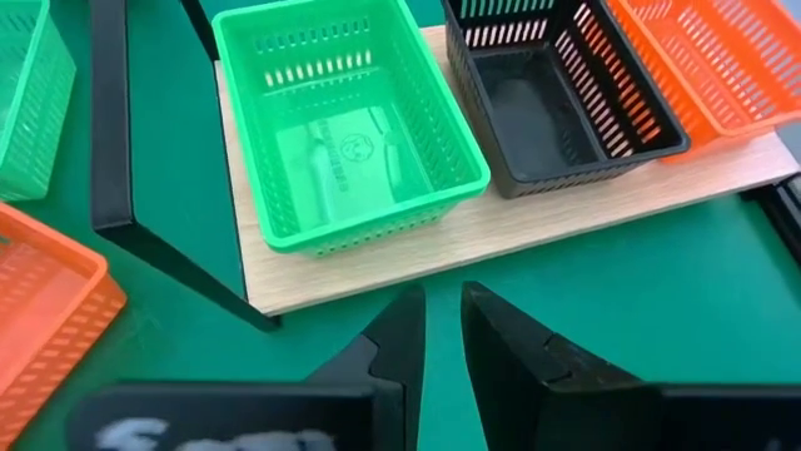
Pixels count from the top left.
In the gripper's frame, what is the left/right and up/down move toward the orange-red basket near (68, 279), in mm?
left 233 millimeters, down 69 millimeters

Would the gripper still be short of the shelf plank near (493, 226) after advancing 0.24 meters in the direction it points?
nope

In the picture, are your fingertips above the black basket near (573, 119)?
nope

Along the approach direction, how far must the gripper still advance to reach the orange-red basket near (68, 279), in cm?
14.3 centimeters

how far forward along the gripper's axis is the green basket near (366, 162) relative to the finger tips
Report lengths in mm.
168 millimeters

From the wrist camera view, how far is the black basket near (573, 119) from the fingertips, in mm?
240 millimeters

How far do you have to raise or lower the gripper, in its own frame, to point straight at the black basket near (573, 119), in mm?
up 27 millimeters

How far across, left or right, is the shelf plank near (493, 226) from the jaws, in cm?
right 4.8 centimeters

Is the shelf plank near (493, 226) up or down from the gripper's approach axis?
down

